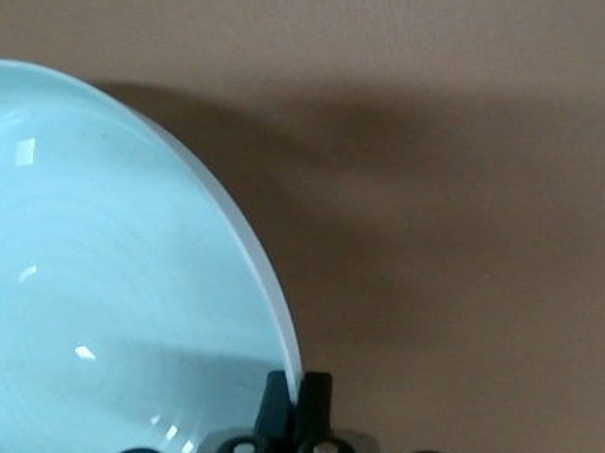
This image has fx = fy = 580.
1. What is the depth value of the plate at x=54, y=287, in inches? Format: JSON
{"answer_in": 7.3}
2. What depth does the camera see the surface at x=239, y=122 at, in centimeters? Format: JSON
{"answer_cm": 22.5}
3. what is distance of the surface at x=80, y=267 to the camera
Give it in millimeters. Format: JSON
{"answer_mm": 181}
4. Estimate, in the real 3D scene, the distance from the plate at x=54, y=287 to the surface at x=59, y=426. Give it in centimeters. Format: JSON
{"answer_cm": 4.9}
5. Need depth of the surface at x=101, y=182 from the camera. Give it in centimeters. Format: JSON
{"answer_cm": 17.1}
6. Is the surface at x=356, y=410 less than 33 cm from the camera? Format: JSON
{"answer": true}
